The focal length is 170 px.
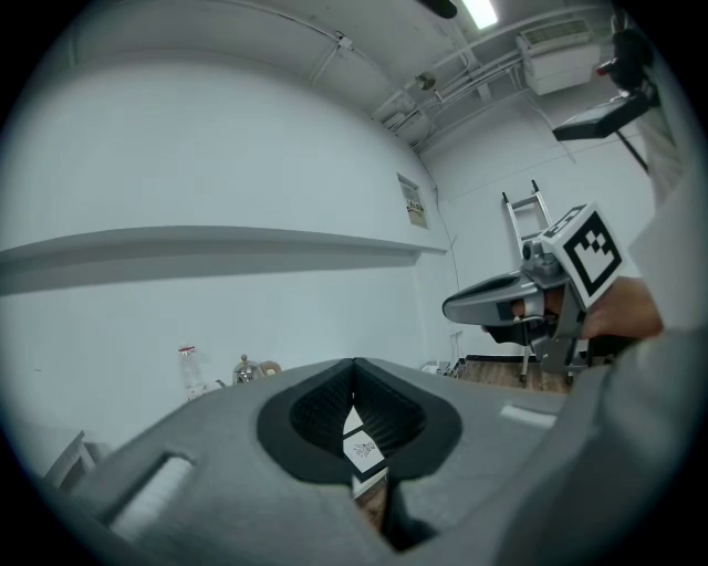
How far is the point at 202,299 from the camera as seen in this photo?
510 millimetres

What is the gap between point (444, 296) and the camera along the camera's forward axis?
1567mm

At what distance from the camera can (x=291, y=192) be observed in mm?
635

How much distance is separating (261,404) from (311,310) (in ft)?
2.507

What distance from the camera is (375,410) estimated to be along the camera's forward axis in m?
0.082

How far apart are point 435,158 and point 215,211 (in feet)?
7.699

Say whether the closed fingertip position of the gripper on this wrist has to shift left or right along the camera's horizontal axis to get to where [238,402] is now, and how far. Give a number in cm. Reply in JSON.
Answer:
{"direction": "left", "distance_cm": 5.6}

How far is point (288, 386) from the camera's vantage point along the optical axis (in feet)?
0.230

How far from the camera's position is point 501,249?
1314 millimetres

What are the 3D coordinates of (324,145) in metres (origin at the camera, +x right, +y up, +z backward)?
(-0.175, 0.798, -0.800)

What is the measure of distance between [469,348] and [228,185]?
7.623ft

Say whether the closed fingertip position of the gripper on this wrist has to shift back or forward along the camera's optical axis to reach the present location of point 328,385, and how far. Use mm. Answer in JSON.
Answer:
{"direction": "back", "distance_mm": 31}

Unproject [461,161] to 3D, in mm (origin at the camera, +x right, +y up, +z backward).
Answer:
(1228, 1390, -1475)

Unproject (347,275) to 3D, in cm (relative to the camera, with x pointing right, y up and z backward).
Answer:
(-4.0, 3.9, -95.2)

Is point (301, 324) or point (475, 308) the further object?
point (301, 324)

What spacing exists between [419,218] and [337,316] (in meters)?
1.151

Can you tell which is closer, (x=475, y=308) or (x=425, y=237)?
(x=475, y=308)

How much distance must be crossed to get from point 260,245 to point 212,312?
1.116ft

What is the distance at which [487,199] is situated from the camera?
53.44 inches

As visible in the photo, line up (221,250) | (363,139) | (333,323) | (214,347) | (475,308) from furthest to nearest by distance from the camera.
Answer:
(363,139) → (333,323) → (221,250) → (214,347) → (475,308)

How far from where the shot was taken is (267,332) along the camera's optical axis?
2.144 ft

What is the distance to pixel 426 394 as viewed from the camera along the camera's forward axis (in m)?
0.065

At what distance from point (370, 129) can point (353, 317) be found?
62.52 inches

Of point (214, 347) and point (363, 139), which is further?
point (363, 139)

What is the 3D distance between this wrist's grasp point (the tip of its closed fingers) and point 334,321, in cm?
77.7

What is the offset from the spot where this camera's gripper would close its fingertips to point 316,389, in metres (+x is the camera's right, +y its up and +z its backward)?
(-0.026, 0.002, 0.039)

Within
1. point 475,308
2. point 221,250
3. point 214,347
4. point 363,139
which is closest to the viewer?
point 475,308
